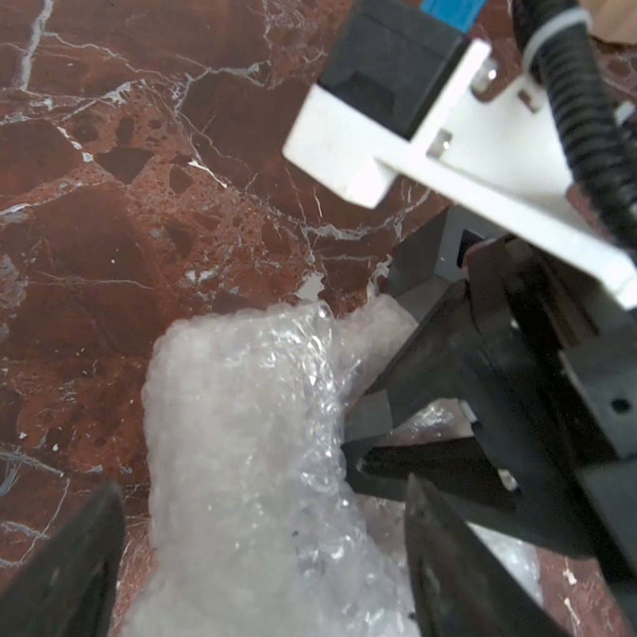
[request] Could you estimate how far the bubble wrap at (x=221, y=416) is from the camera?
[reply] Approx. 5.1 inches.
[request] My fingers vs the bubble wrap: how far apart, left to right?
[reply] 0.5 inches to the left.
